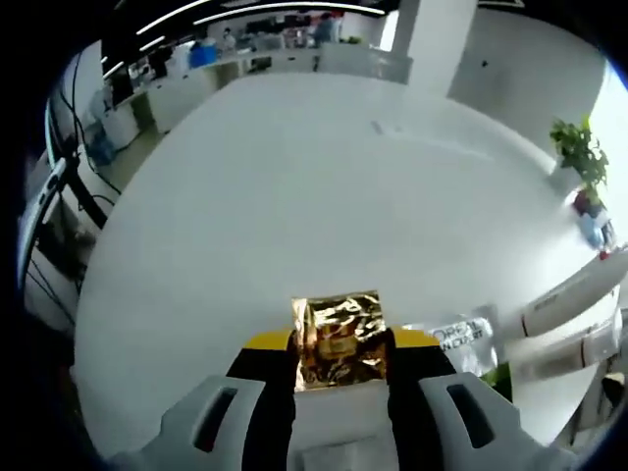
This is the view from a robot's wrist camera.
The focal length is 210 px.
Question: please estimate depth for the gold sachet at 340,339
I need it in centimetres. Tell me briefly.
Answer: Close to 12.2 cm.

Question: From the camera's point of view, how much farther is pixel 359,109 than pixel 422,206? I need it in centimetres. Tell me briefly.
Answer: Estimated 16.3 cm.

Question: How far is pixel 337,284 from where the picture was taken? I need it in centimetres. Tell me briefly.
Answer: Looks like 16.3 cm.

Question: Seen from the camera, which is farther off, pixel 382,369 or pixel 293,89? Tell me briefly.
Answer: Pixel 293,89 is the more distant one.

